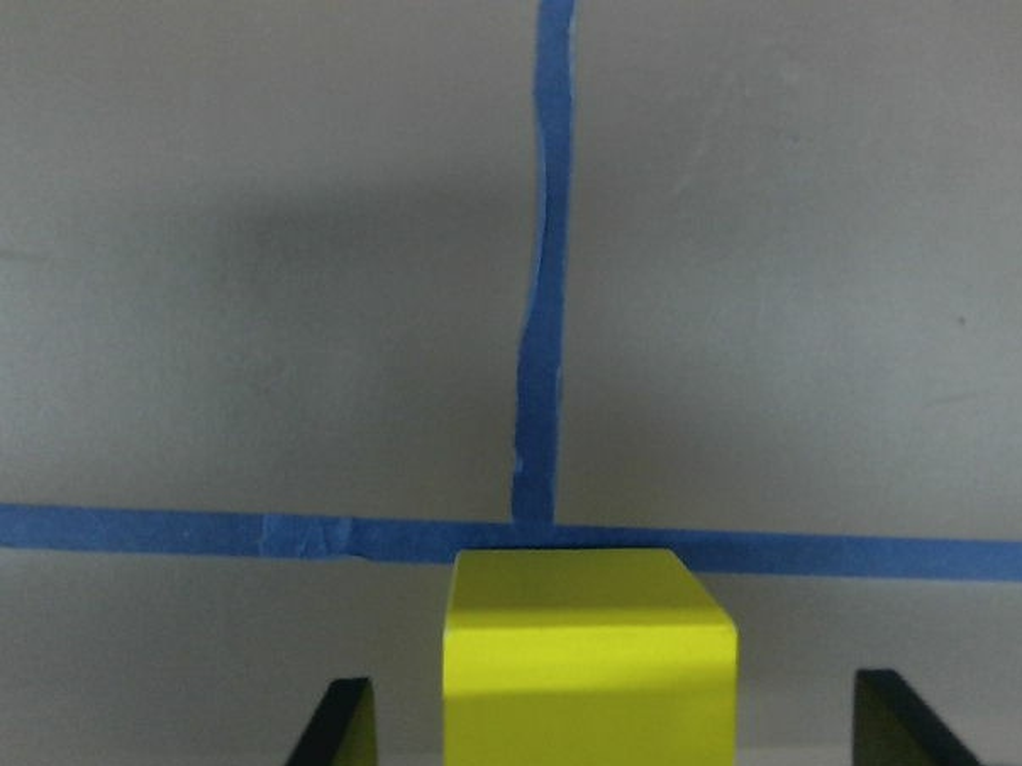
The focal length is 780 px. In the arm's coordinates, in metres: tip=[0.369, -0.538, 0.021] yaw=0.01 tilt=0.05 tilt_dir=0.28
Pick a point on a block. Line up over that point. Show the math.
Block: pixel (585, 677)
Where the gripper would land: (607, 690)
Error right in the image ≈ -0.007 m
Error up in the image ≈ 0.015 m
Image right, in the arm's axes = (cos(yaw), sin(yaw)) = (cos(0.01), sin(0.01)) = (1.000, 0.010)
Image up, in the arm's axes = (-sin(yaw), cos(yaw)) = (-0.010, 1.000)
Move = error right × image right + error up × image up = -0.007 × (1.000, 0.010) + 0.015 × (-0.010, 1.000) = (-0.007, 0.015) m
Target = tip + move = (0.369, -0.538) + (-0.007, 0.015) = (0.362, -0.523) m
Length of the move = √((-0.007)² + 0.015²) = 0.017 m
Lined up before the move (within 0.02 m)? 0.017 < 0.02, so yes
